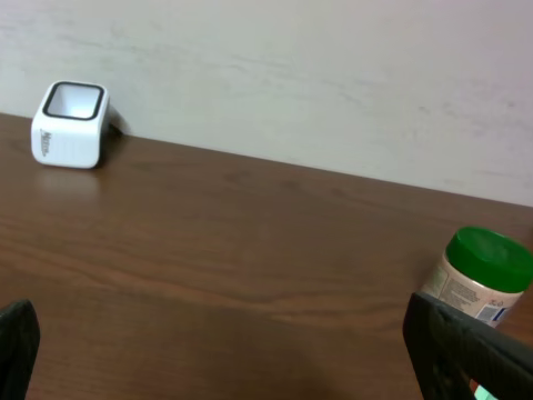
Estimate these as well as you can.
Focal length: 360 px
How far forward until the jaws are level with the jar in inches? Answer: 7.0in.
The jar right of the gripper? Answer: Yes.
